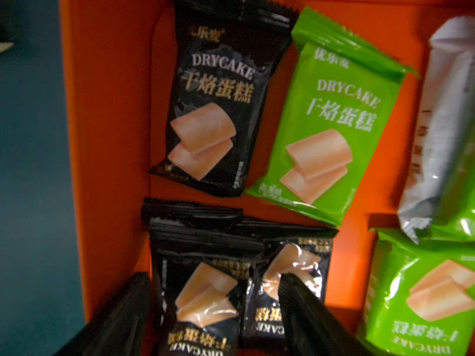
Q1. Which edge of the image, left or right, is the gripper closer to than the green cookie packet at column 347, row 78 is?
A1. left

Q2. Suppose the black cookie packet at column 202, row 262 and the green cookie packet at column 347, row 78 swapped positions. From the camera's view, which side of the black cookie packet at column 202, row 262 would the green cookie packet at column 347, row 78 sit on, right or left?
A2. left

